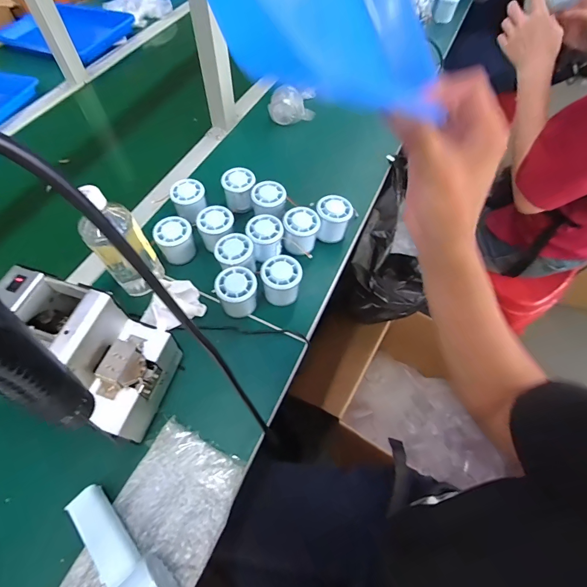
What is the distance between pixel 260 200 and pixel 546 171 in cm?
45.4

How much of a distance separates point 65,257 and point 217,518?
1.740ft

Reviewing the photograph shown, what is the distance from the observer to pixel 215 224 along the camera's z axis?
0.517m

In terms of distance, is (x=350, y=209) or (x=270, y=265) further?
(x=350, y=209)

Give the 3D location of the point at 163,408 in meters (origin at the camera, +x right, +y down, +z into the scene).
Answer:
(-0.172, 0.151, 0.436)

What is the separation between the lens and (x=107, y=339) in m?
0.372

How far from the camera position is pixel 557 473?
344 millimetres

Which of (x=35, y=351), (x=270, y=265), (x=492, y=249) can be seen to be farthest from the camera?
(x=492, y=249)

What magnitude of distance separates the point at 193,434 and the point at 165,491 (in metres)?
0.066

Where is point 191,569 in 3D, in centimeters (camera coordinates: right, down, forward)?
(-10.9, 29.1, 35.8)

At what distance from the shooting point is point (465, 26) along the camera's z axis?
142.9cm

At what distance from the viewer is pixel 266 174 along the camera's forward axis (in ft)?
2.407

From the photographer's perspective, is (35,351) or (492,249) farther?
(492,249)

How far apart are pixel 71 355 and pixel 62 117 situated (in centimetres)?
80.3

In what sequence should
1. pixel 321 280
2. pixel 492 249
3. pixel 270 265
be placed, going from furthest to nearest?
pixel 492 249, pixel 321 280, pixel 270 265

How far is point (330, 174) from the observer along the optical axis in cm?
69.1

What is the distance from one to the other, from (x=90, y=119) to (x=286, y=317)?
0.834 metres

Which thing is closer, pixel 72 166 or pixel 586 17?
pixel 586 17

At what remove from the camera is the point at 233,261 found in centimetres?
47.9

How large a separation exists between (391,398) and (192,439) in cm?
88.7

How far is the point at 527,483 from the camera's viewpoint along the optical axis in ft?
1.192

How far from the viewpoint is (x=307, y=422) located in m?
1.107

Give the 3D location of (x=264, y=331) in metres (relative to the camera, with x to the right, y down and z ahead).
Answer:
(-0.045, 0.055, 0.498)
